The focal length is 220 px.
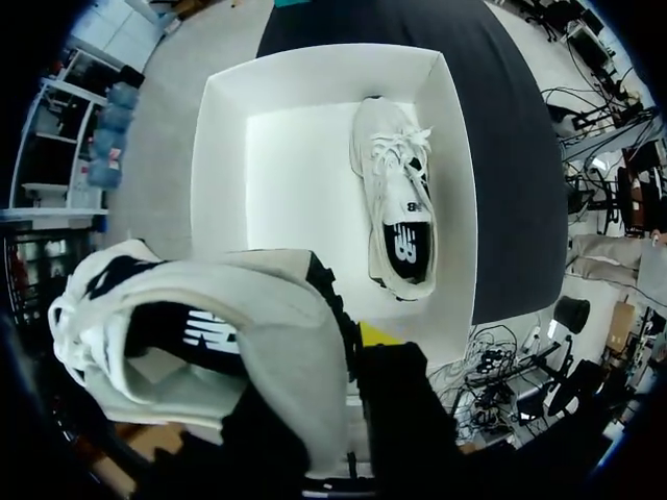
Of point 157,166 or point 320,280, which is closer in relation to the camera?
point 320,280

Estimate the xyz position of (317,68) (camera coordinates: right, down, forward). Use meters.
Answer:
(-0.027, -0.233, 0.219)

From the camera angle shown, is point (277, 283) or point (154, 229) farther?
point (154, 229)

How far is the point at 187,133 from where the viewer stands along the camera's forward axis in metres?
0.348

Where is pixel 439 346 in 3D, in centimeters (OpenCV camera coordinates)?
(12.4, 12.4, 22.9)

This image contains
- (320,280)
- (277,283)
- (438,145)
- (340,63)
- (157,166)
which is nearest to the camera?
(277,283)

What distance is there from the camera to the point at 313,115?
32.2 cm

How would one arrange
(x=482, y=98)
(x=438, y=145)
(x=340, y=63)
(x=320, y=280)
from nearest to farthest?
(x=320, y=280) → (x=340, y=63) → (x=438, y=145) → (x=482, y=98)

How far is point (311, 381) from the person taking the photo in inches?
2.50

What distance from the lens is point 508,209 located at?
31.5 centimetres

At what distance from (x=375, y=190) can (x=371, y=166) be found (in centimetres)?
3.6

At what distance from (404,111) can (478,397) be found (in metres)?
1.717

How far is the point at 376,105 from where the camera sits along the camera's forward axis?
0.264 m

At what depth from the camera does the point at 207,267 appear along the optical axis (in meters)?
0.082

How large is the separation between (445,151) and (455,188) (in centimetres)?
5.3

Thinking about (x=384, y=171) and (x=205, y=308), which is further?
(x=384, y=171)

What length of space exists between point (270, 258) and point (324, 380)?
0.245 ft

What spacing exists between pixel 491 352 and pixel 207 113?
1.724 meters

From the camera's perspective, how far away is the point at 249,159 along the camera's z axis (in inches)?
13.19

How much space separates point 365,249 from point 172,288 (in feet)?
0.940

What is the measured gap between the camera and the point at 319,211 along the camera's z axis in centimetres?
33.5

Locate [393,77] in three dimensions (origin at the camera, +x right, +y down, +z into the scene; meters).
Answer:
(0.079, -0.241, 0.240)

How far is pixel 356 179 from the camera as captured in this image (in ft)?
1.076
